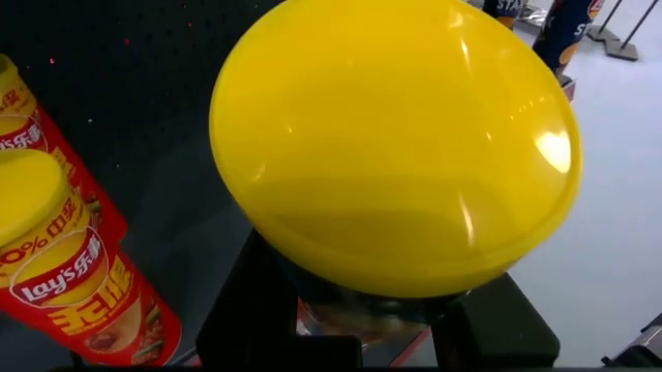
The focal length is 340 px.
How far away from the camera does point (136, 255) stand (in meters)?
0.38

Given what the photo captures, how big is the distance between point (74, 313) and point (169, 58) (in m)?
0.35

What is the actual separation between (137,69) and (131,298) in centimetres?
31.6

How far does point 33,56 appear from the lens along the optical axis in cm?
35.3

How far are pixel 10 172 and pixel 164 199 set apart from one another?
0.934 feet

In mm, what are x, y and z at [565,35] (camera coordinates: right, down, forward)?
(377, -253, 546)

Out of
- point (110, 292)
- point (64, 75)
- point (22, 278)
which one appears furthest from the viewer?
point (64, 75)

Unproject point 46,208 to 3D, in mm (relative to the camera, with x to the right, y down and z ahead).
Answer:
(-135, 8, 156)

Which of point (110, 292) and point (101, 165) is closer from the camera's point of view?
point (110, 292)

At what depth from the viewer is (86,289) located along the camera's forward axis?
0.19 m

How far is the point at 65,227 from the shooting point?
17.1 centimetres

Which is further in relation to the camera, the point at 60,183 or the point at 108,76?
the point at 108,76

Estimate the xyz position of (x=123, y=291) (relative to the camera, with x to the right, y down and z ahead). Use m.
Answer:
(-0.138, 0.066, 0.220)

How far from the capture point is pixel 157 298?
0.28 m

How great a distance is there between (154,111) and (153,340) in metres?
0.32

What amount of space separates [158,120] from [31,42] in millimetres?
152

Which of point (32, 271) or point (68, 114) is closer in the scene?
point (32, 271)

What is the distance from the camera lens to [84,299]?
192 mm

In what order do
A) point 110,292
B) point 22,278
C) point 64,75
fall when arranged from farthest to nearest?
point 64,75 > point 110,292 > point 22,278

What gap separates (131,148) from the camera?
0.46 metres

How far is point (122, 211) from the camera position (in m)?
0.42

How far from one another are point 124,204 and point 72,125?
0.11m

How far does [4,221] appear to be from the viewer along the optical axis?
146mm
